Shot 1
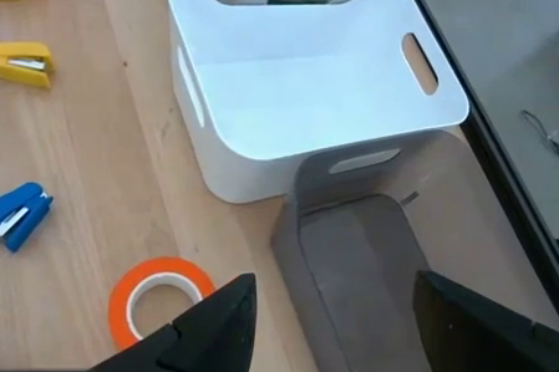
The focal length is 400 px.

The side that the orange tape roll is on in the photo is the left.
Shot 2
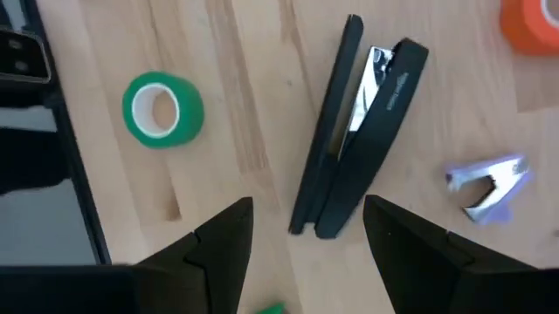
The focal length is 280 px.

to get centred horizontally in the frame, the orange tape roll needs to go left.
